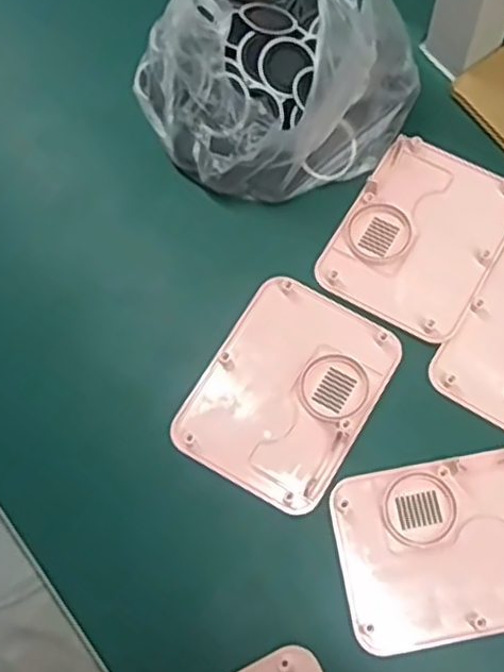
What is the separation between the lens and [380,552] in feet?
1.31

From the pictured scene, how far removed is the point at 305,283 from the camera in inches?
18.20

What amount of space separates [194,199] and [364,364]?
15.7 centimetres

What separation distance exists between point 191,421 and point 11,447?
11.3 centimetres

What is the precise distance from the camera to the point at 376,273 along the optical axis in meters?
0.46

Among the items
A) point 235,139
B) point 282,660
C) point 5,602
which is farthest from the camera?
point 5,602

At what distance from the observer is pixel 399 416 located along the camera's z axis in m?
0.43

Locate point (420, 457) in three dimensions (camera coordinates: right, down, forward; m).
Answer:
(0.098, 0.071, 0.419)

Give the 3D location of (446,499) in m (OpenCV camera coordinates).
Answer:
(0.110, 0.093, 0.408)

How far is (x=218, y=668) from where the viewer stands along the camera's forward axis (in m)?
0.39

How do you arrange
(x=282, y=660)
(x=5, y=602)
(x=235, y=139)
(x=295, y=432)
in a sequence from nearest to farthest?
(x=282, y=660) → (x=295, y=432) → (x=235, y=139) → (x=5, y=602)

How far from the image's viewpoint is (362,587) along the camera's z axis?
393mm

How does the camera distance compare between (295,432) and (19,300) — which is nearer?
(295,432)

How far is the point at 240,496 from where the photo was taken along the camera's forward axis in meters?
0.42

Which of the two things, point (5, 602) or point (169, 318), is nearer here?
point (169, 318)

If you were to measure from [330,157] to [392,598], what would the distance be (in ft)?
0.90

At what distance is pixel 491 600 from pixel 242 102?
337 millimetres

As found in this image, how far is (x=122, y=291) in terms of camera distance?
18.97 inches

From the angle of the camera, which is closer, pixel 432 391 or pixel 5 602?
pixel 432 391

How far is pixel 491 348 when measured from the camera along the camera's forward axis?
1.437 feet

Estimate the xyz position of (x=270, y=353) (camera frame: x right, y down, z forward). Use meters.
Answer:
(0.012, 0.011, 0.448)

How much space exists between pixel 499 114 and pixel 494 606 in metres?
0.32

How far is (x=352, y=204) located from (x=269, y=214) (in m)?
0.05
